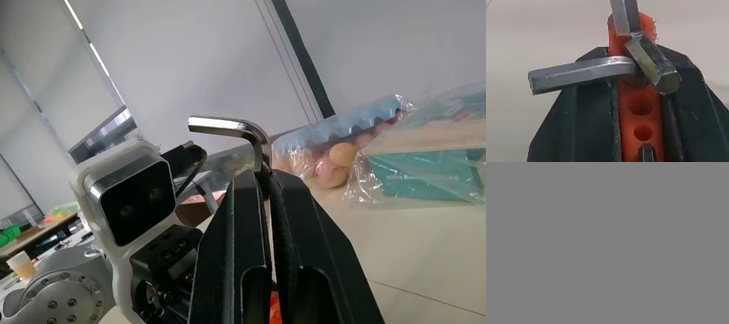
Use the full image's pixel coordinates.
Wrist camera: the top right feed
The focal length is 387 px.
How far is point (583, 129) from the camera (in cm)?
6.5
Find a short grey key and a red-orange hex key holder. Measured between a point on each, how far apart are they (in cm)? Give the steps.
Short grey key: at (570, 78), depth ≈ 7.2 cm
Red-orange hex key holder: at (631, 113), depth ≈ 7.2 cm
Difference in the image plane ≈ 1.3 cm
Depth difference = 7.2 − 7.2 = 0.0 cm
Distance = √(difference in the image plane² + depth difference²) = √(1.3² + 0.0²) = 1.3 cm
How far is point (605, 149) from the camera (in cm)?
6.1
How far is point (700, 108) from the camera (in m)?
0.068
